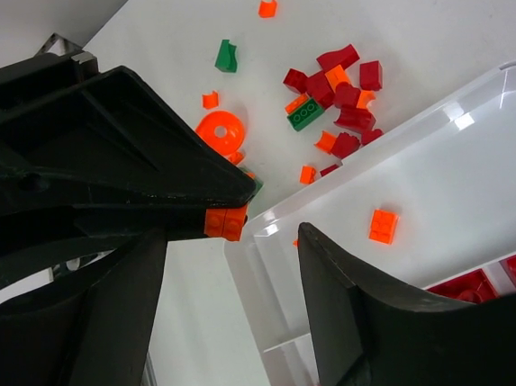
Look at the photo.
What's the camera depth reading for the white tray seen at [451, 170]?
(A) 0.14 m
(B) 0.08 m
(C) 0.26 m
(D) 0.49 m
C
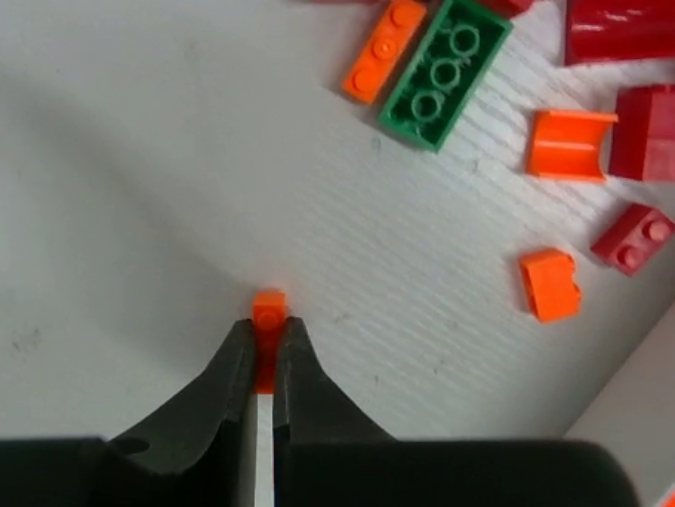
What's the camera depth reading for the small orange brick seen at [403, 15]?
(A) 0.08 m
(B) 0.13 m
B
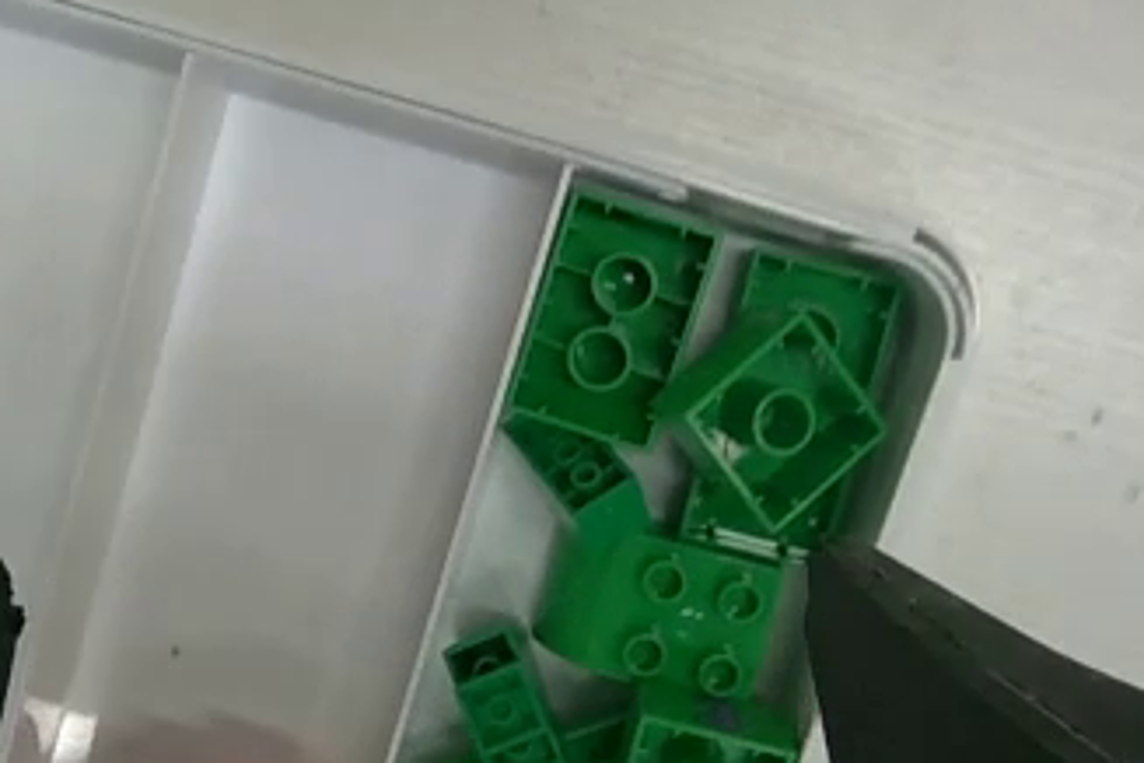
What's the camera depth reading for the green lego brick seen at [631, 264]?
(A) 0.18 m
(B) 0.29 m
B
